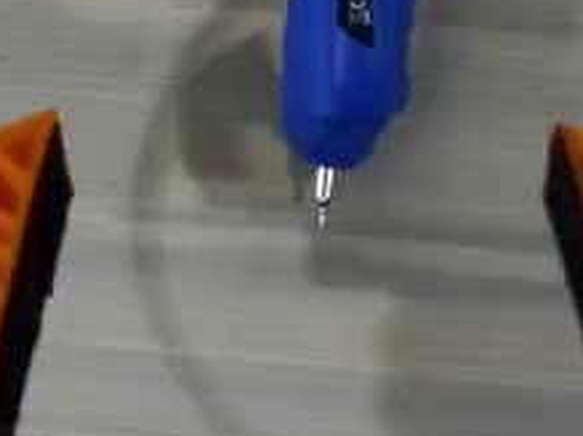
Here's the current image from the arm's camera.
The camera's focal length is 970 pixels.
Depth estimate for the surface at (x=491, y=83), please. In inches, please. approximately 15.1 in
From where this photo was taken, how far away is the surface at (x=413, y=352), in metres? approximately 0.411 m
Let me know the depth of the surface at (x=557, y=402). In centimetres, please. approximately 41.6 cm
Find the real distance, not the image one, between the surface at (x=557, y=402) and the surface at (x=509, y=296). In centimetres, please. approximately 5.1 cm
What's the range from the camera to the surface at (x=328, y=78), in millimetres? approximately 340 mm
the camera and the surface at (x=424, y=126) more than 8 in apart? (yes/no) yes
